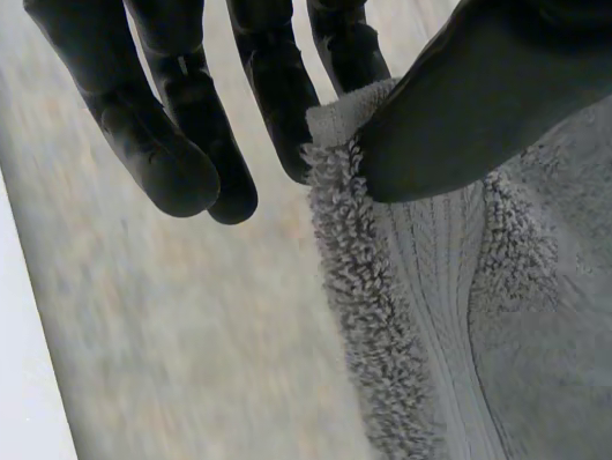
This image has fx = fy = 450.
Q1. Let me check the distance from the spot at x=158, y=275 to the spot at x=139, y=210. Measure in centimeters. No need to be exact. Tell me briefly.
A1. The 3D distance between the spot at x=158, y=275 and the spot at x=139, y=210 comes to 8 cm.

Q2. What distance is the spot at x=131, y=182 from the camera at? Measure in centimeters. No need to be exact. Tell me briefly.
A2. Looking through the camera, the spot at x=131, y=182 is about 57 cm away.

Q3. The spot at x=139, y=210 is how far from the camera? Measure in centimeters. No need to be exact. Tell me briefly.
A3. The z-distance from the camera to the spot at x=139, y=210 is 56 cm.

